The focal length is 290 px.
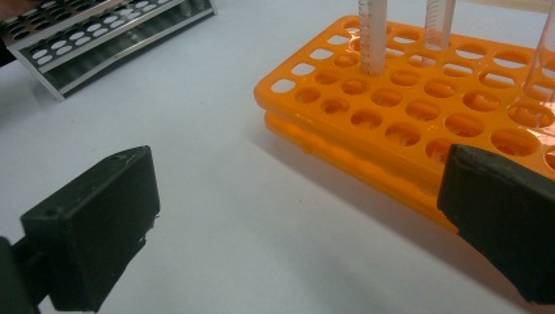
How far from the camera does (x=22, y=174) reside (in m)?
0.270

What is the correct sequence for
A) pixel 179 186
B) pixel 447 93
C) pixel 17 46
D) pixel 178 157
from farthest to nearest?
pixel 17 46, pixel 178 157, pixel 179 186, pixel 447 93

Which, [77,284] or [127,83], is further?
[127,83]

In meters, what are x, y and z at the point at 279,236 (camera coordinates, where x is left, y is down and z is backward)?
(-0.002, 0.051, -0.182)

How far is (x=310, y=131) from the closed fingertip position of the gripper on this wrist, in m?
0.076

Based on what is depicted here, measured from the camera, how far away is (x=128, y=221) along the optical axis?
7.3 cm

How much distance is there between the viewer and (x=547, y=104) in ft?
0.487

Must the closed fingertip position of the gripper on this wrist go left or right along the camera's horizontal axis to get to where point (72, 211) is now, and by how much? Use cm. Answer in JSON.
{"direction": "left", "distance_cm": 4.9}

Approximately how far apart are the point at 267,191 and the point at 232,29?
269mm

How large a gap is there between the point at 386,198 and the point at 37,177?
307 mm

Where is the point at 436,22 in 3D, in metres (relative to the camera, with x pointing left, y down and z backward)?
(-0.105, -0.088, -0.185)

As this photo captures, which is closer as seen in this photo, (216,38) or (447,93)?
(447,93)

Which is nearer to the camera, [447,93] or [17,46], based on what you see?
[447,93]

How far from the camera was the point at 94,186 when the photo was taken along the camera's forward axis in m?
0.064

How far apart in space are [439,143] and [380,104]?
4.5 cm

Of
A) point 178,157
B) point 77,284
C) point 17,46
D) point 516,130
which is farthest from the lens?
point 17,46

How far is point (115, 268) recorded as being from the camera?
0.223 feet

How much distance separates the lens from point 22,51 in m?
0.304

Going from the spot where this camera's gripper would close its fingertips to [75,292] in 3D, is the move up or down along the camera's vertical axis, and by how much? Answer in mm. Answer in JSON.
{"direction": "down", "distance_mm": 22}

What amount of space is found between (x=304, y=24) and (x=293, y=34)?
1.03 inches

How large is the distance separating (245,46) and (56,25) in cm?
20.6

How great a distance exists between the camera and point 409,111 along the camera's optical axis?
16.6 centimetres

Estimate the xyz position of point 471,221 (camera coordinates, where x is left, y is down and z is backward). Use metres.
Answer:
(-0.053, 0.018, -0.076)

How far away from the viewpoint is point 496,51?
0.182 m

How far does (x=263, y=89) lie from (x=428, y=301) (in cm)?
16.1

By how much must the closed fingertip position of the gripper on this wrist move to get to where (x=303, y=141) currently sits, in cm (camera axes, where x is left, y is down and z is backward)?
(-0.9, -1.7, -8.6)

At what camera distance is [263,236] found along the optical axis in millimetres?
184
